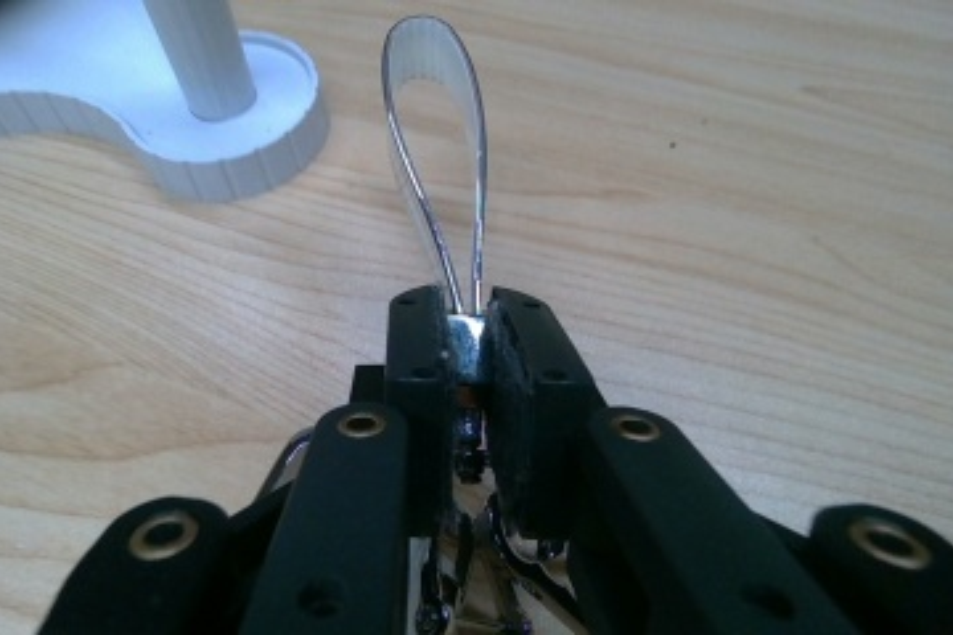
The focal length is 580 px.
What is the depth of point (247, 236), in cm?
15.9
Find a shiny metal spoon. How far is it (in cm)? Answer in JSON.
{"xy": [435, 125], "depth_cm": 17.9}
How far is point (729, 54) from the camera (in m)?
0.192
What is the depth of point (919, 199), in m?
0.158
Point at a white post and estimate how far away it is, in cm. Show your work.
Location: (199, 51)
Edges: (174, 65), (240, 38)
Size in the image = √((240 - 174)² + (65 - 38)²) = 71 px
Actual size ≈ 1.9 cm
Distance = focal length · actual size / size in the image = 580 · 1.9 / 71 = 15.5 cm
